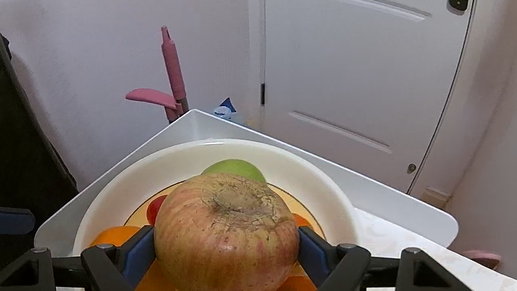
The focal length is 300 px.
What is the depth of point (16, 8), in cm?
45.0
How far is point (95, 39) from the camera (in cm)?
65.0
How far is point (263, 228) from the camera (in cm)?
11.4
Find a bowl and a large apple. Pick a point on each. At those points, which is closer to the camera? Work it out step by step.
Bowl: at (173, 164), depth: about 26.3 cm
Large apple: at (225, 234), depth: about 10.9 cm
Comparison: 10.9 < 26.3
Closer: large apple
